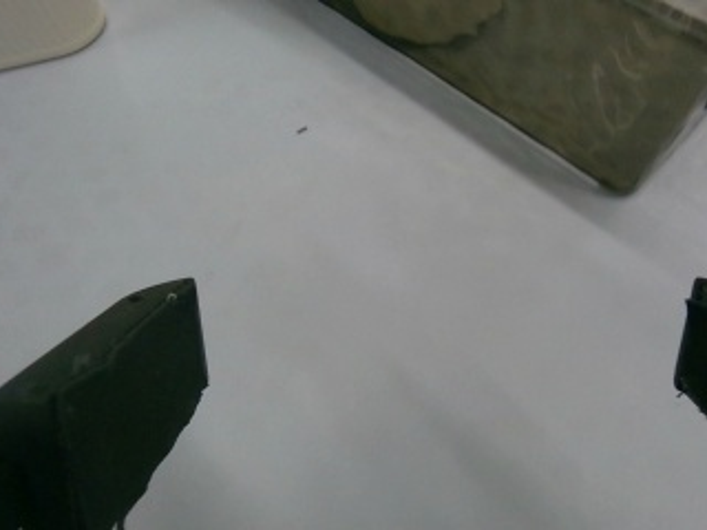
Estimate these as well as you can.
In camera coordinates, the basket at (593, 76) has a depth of 174 millimetres.
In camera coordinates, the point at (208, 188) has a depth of 221 millimetres.
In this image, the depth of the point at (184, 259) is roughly 203 millimetres.
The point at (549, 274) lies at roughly 189 millimetres from the camera.
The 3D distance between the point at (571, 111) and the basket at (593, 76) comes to 20 millimetres.
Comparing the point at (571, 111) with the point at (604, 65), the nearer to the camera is the point at (604, 65).
